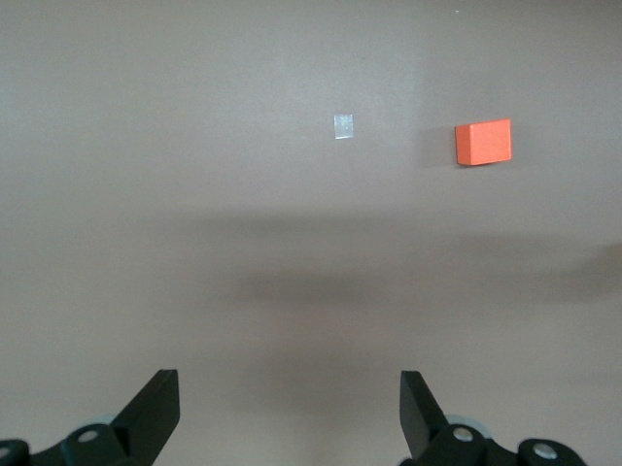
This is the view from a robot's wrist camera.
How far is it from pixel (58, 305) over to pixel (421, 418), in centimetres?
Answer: 59.4 centimetres.
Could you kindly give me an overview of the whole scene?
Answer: The photo looks onto a mostly bare, greyish surface, with an orange-red block towards the upper right and a small, pale, shiny square near the upper middle. Two black gripper fingers reach in from the bottom corners, and soft shadows fall across the surface.
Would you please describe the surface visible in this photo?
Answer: It is a plain, smooth greyish surface with soft shadows and a slight sheen.
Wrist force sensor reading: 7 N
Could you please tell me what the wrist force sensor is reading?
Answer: The wrist force sensor is reading 7 N.
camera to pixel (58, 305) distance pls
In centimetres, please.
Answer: 54.8 centimetres.
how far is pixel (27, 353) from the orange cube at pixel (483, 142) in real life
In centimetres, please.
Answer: 71.1 centimetres.
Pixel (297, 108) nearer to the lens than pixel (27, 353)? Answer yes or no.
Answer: Yes.
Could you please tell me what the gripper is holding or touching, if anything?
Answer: Nothing at the moment.
